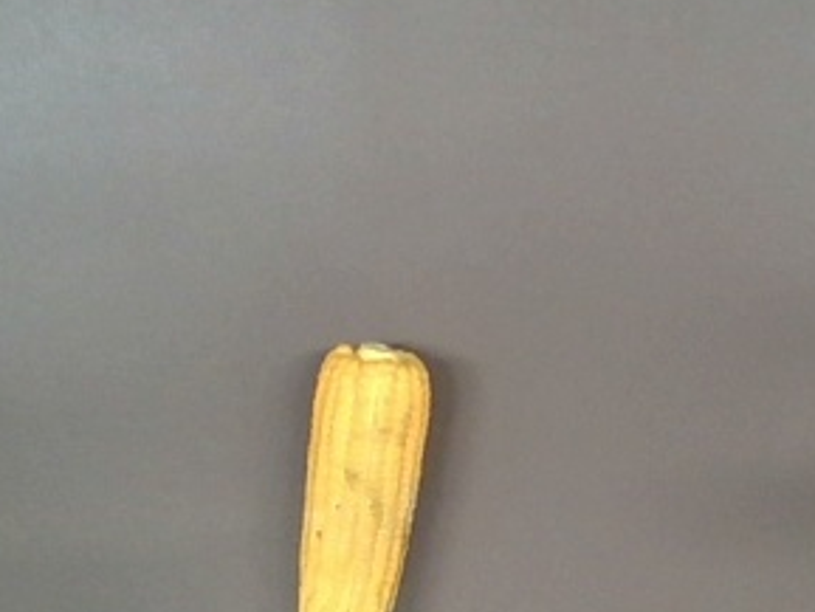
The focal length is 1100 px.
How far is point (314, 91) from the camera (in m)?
0.49
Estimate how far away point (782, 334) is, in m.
0.51
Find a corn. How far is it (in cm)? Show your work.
Location: (373, 396)
Endpoints: (305, 503), (412, 515)
Size in pixels = sqrt((412 - 305)^2 + (515 - 503)^2) = 108 px
Physical size ≈ 4.7 cm
Distance = focal length * physical size / size in pixels = 1100 * 4.7 / 108 = 47.9 cm
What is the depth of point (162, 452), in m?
0.52
